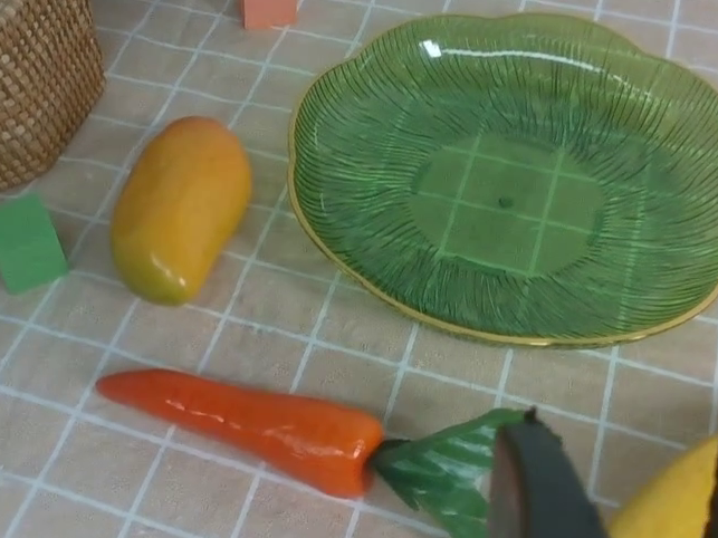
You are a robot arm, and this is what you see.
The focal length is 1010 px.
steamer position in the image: no steamer visible
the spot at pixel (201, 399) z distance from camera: 470 millimetres
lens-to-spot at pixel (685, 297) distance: 520 millimetres
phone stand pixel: not in view
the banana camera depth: 436 millimetres
